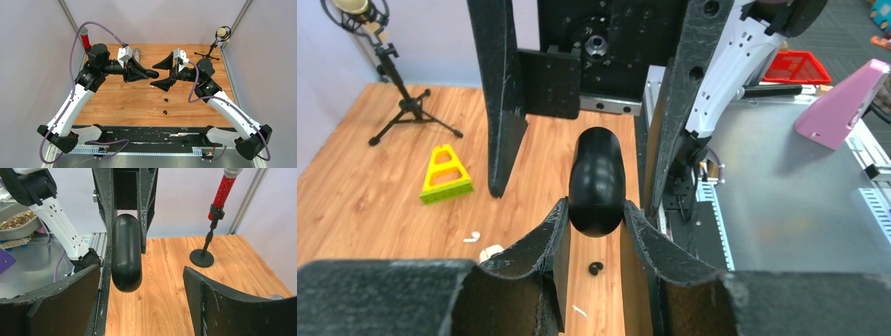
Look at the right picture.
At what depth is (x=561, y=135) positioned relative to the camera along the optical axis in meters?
0.725

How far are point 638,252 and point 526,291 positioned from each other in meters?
0.044

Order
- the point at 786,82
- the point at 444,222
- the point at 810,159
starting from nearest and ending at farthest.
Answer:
1. the point at 444,222
2. the point at 810,159
3. the point at 786,82

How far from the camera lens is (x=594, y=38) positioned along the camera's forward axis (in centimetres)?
18.3

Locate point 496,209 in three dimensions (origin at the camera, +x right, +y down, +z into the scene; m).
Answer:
(-0.205, 0.076, 0.602)

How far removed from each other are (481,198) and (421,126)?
266 millimetres

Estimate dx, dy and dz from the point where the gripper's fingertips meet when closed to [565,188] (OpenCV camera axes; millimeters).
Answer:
(-70, 20, 488)

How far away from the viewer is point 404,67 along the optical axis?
2.697 feet

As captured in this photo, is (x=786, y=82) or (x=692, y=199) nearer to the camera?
(x=692, y=199)

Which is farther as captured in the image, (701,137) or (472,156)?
(472,156)

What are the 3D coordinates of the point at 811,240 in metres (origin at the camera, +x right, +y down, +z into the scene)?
(0.422, 0.137, 0.597)

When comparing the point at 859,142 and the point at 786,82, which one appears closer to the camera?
the point at 859,142

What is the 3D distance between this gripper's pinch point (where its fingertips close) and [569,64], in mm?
92

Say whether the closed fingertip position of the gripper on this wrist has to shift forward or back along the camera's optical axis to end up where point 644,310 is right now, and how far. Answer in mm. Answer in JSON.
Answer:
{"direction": "back", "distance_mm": 84}

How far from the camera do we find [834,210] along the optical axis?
63.8cm

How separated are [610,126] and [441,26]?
479 mm

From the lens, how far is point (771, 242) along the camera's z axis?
589mm

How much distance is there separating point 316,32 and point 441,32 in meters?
0.241

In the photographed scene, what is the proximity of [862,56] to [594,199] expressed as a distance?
3.409 meters

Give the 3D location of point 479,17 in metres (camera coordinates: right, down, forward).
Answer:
(-0.056, -0.071, 0.139)

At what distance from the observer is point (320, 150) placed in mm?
661

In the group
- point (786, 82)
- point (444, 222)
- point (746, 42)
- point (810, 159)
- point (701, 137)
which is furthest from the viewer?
point (786, 82)

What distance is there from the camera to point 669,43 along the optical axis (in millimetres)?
167

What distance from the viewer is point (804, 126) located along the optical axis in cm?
75.6

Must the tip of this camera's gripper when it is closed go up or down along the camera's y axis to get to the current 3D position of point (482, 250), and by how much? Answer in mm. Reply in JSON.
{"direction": "down", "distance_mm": 123}

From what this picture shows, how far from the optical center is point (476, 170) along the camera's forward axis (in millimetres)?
651

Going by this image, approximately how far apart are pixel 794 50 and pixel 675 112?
3.021 m
